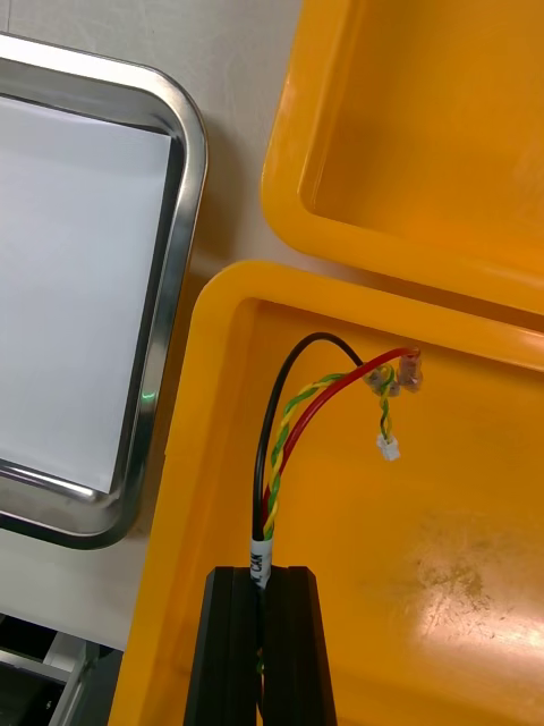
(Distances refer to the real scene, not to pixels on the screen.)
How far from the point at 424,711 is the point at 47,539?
26.9 cm

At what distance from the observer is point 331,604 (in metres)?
0.283

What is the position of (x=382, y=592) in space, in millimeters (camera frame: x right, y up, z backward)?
(75, -144, -277)

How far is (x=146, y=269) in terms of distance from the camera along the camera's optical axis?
0.247 meters

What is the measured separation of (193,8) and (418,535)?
311 millimetres

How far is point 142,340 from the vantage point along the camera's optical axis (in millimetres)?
256

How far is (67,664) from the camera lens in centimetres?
55.7

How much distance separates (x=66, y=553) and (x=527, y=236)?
339 mm

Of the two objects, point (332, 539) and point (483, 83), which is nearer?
point (483, 83)

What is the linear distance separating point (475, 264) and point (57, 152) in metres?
0.217

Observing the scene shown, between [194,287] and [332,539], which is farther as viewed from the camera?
[332,539]

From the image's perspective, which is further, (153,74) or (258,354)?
(258,354)

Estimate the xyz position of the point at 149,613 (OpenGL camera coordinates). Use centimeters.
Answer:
(-5.7, -12.6, -22.3)

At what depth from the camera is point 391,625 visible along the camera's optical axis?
0.282 metres

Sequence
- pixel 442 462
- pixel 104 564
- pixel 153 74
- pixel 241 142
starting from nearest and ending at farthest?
1. pixel 153 74
2. pixel 241 142
3. pixel 442 462
4. pixel 104 564

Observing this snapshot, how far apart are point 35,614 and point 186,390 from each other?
0.245m

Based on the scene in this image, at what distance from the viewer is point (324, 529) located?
0.272 m

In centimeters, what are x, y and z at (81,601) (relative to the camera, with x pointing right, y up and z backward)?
(-12.7, -16.7, -30.9)

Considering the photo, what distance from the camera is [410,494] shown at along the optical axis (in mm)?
261

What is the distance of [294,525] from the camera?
273mm

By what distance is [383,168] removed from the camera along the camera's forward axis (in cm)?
22.5

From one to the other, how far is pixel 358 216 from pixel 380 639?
26.1 centimetres

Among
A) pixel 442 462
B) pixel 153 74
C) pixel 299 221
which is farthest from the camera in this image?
pixel 442 462
